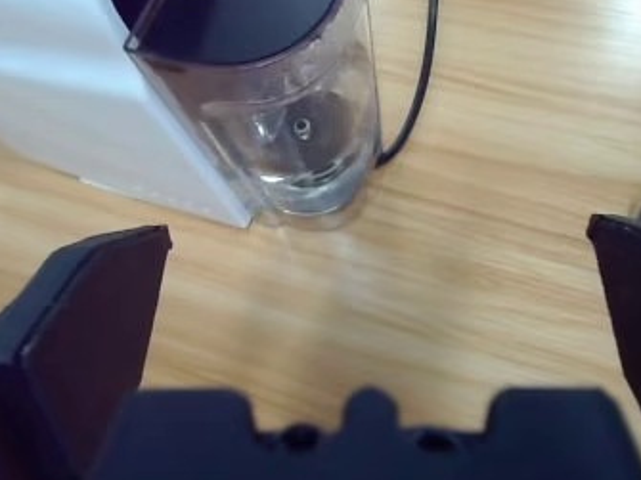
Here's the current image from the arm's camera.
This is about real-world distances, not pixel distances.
the spot at (111, 46)–the spot at (402, 259) distance: 199 mm
farther one between the spot at (111, 46) and the spot at (630, 356): the spot at (111, 46)
the spot at (402, 259) depth from viewpoint: 346 mm
the spot at (186, 58) vs the spot at (462, 268) farther: the spot at (462, 268)
